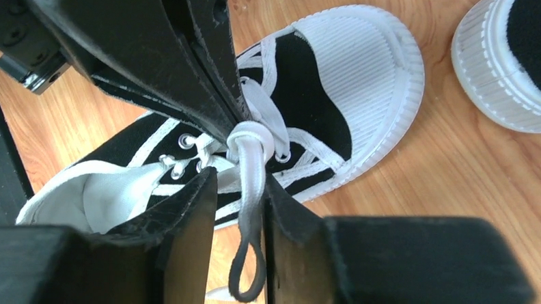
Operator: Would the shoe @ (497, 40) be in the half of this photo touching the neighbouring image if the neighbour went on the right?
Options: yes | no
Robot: yes
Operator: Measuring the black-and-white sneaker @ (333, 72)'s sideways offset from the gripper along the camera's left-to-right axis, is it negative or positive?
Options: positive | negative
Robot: positive
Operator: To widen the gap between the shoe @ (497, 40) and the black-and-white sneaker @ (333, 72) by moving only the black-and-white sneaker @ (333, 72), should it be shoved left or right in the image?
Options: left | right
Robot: left
